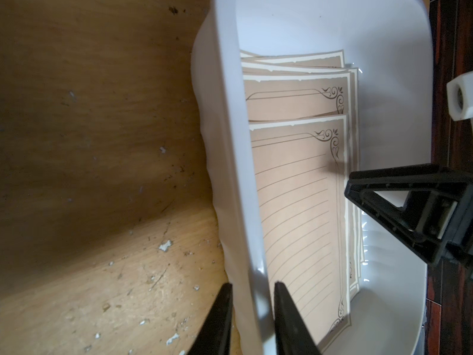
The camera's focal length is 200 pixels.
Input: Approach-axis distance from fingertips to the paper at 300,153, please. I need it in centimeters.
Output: The approach-axis offset between the TCP and the paper at 300,153 is 10.6 cm.
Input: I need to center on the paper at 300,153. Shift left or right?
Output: Compared with the jaws, the paper at 300,153 is off to the right.
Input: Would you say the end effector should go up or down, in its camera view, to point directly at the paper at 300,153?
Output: To point straight at the paper at 300,153, the robot's hand shifts in its camera picture up.
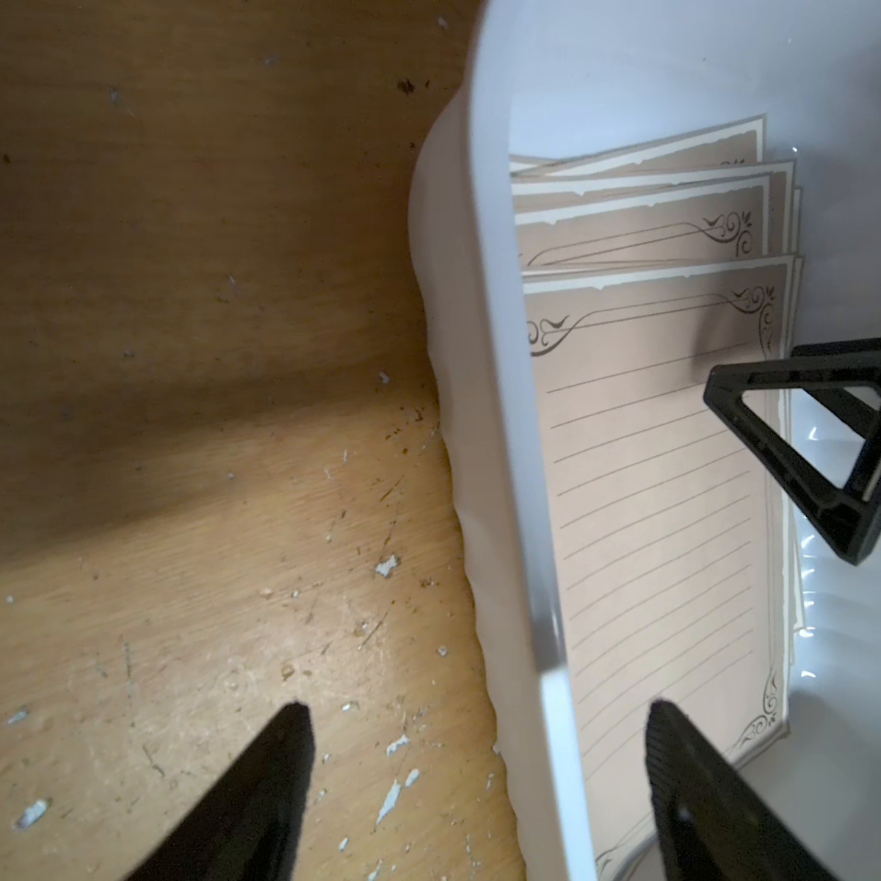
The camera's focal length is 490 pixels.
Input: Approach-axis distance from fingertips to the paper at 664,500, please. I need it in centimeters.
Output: The approach-axis offset between the TCP and the paper at 664,500 is 11.8 cm.
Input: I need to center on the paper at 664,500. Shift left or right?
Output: Compared with the jaws, the paper at 664,500 is off to the right.
